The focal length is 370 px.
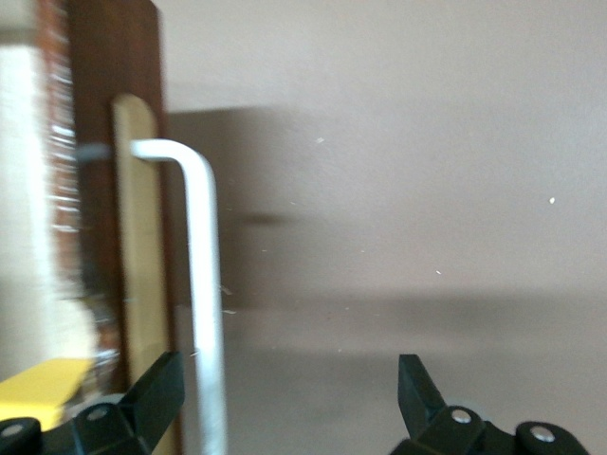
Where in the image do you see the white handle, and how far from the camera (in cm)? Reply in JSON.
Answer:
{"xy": [205, 313], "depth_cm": 16.9}

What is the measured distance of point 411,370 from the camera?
13.2 centimetres

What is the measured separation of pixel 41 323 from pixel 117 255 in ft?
0.384

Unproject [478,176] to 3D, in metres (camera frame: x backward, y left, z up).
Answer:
(-0.287, -0.135, 0.043)

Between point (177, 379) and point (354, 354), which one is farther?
point (354, 354)

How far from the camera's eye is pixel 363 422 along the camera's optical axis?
1.023 feet

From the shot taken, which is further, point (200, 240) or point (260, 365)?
point (260, 365)

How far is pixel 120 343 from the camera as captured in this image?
15.3 cm

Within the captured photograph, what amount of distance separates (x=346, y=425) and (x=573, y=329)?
19.9cm

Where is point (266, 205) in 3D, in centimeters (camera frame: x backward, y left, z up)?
(-30.9, 3.4, 2.2)

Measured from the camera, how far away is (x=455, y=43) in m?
0.282

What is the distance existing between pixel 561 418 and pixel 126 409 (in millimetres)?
329

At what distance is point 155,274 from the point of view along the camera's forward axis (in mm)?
176

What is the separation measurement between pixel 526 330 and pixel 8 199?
14.82 inches

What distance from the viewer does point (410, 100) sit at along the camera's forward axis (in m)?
0.289

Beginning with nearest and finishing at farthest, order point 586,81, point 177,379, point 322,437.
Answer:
point 177,379 < point 586,81 < point 322,437

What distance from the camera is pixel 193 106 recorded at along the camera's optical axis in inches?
12.23

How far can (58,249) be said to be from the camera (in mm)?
134
